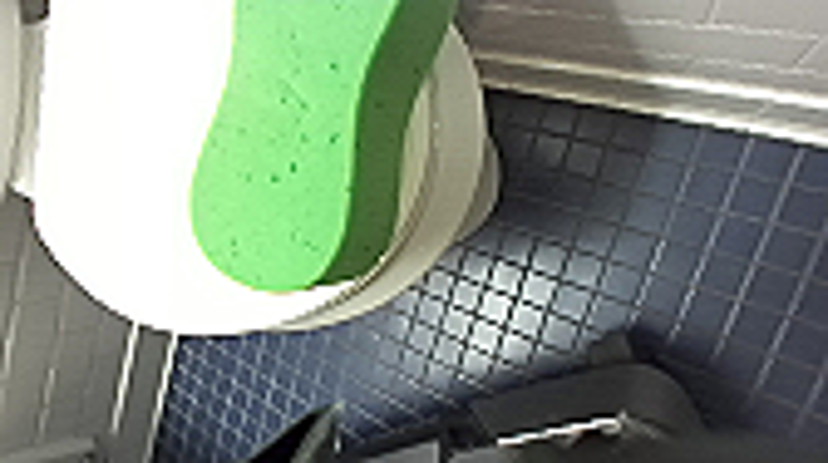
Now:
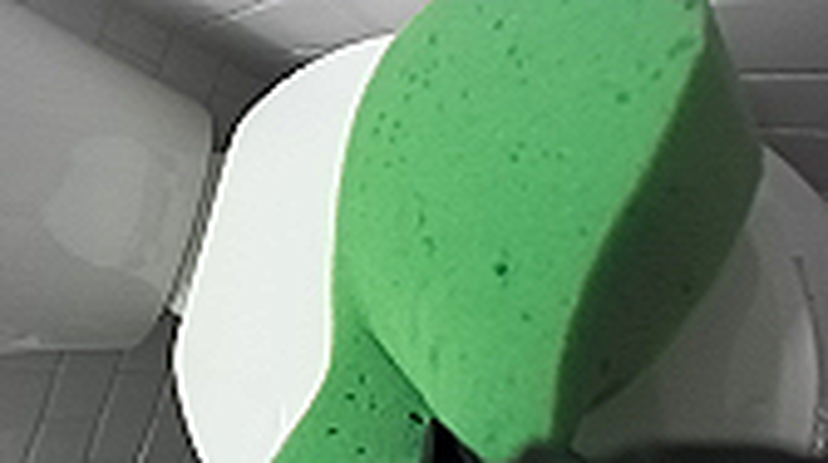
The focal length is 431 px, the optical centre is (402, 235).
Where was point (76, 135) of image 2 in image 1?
out of view
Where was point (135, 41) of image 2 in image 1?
out of view
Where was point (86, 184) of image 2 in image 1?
out of view
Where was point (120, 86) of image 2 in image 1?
out of view
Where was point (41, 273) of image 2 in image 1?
out of view
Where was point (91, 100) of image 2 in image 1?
out of view
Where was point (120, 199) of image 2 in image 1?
out of view
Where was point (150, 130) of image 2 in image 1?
out of view
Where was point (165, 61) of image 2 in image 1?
out of view
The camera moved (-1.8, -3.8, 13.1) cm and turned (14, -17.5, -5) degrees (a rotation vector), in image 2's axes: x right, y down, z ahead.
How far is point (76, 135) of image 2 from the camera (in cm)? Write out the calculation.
Match in image 1: out of view, so can't triangulate
Depth ≈ 40.8 cm
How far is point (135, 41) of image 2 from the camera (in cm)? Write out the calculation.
Match in image 1: out of view, so can't triangulate
Depth ≈ 57.9 cm
